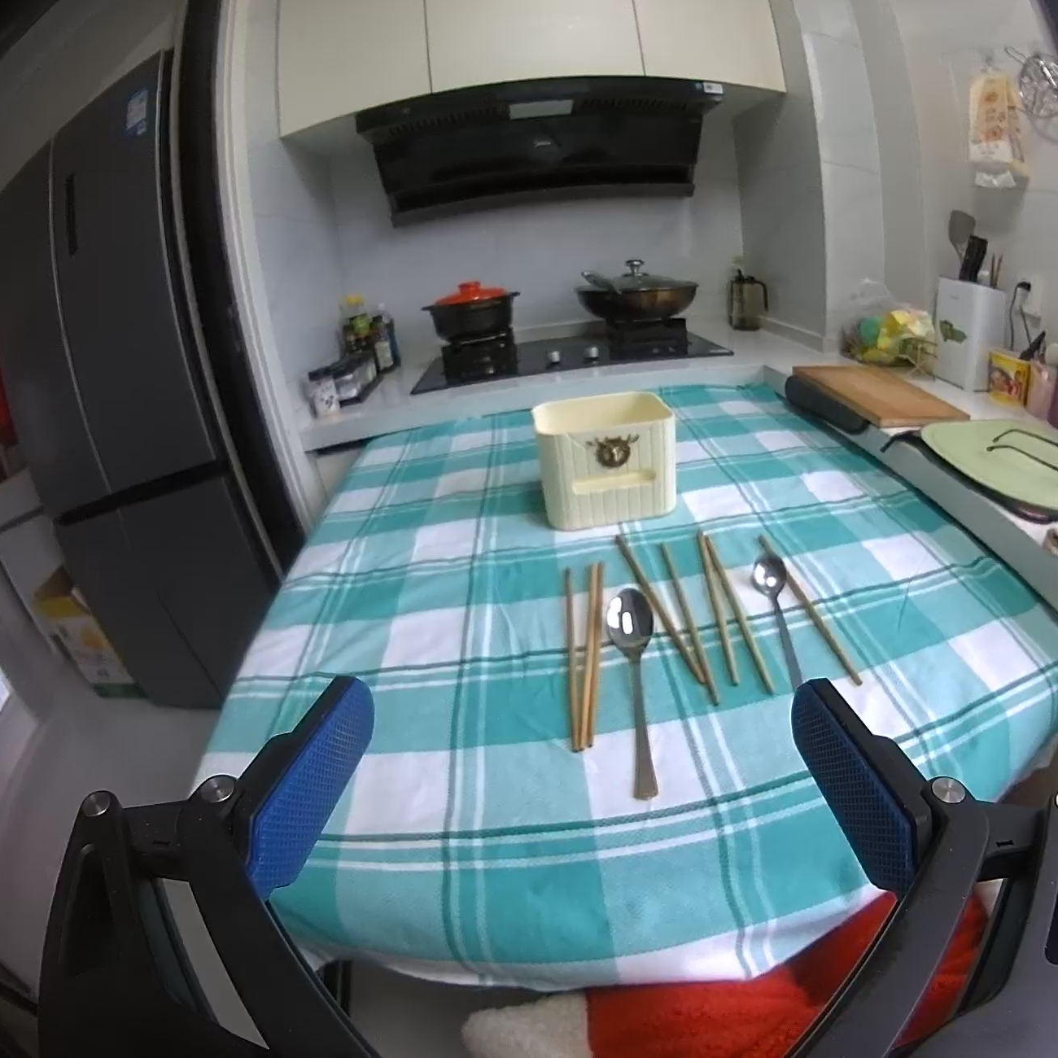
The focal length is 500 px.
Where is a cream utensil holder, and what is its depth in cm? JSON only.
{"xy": [604, 449], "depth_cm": 55.0}
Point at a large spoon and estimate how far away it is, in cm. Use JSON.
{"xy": [631, 622], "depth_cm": 43.8}
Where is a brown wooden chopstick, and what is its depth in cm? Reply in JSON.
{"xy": [767, 548], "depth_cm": 52.6}
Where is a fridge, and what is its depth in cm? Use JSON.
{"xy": [197, 589], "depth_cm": 102.7}
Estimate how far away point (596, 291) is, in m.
1.093
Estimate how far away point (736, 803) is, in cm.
28.5
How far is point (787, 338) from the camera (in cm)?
124.1
